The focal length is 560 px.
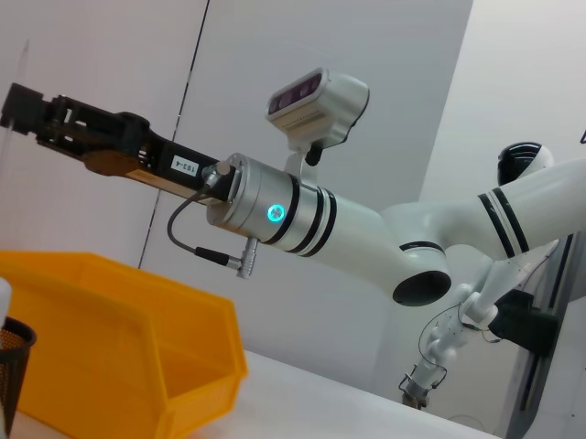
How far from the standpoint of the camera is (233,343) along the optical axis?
21.04 inches

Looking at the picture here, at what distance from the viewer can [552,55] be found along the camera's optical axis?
221.9cm

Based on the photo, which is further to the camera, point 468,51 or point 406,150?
point 468,51

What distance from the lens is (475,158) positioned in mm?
2280

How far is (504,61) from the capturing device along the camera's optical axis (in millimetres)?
2249

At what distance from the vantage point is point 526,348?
75.02 inches

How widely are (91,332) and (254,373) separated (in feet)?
1.108

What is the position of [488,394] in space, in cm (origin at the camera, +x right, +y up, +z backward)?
(76.6, -66.0, -214.4)

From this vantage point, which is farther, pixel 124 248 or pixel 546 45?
pixel 546 45

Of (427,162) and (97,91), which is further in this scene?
(427,162)

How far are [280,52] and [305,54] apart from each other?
39mm

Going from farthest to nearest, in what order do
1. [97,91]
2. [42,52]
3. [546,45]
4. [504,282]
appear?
[546,45], [504,282], [97,91], [42,52]

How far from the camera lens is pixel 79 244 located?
2.402ft

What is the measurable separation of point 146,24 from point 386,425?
23.50 inches

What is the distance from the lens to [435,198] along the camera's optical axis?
231.3 cm

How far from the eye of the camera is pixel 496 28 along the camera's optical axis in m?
2.252

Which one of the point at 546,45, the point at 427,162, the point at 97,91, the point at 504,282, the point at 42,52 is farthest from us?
the point at 546,45

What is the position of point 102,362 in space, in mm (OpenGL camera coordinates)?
(-143, -109, -435)

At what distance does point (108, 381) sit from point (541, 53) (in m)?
2.266

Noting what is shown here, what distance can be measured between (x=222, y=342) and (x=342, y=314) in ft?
1.158

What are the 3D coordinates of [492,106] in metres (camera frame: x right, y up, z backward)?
(0.825, 0.465, -2.263)

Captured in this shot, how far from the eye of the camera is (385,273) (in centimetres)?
49.6

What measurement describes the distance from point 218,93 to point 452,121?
63.70 inches
